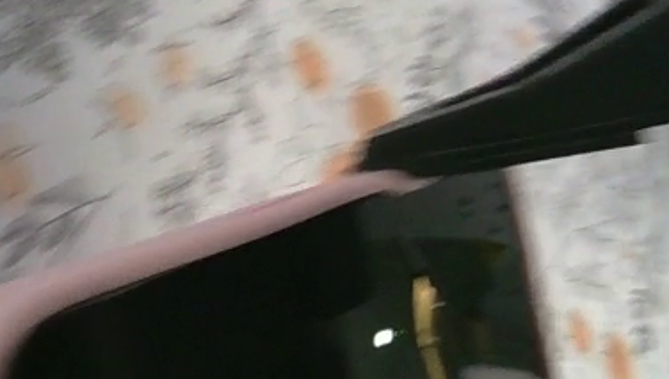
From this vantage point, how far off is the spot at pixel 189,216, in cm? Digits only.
24.8

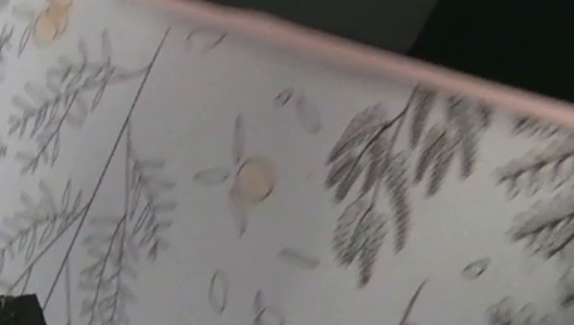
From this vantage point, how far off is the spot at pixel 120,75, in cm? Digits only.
15.9

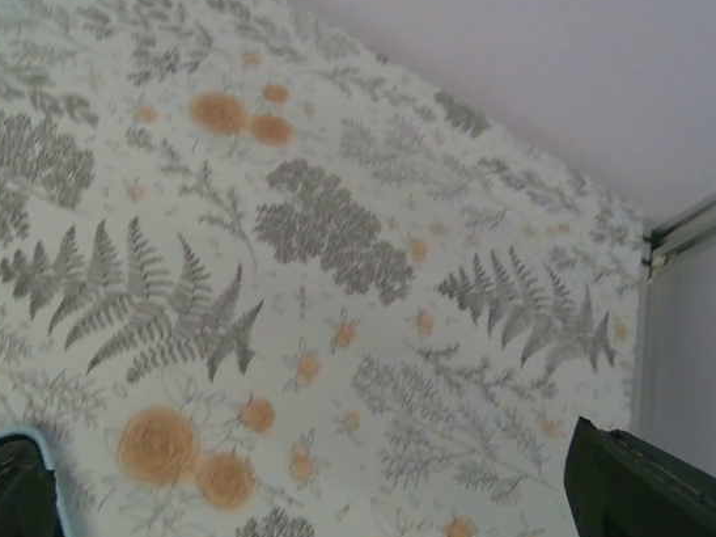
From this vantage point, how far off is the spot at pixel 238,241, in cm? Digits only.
36.5

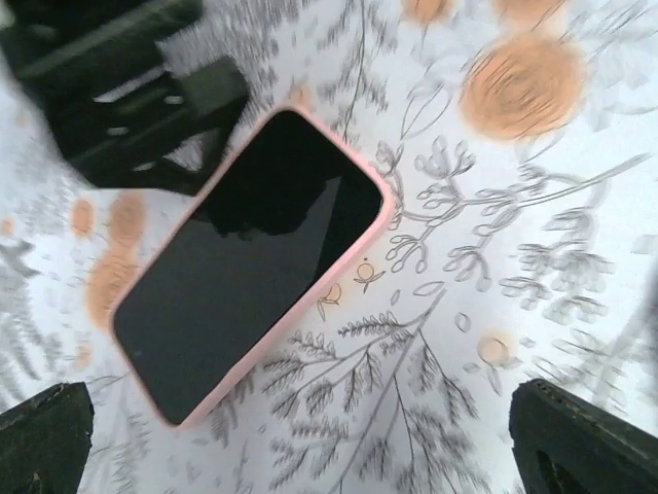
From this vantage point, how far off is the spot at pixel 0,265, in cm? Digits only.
28.8

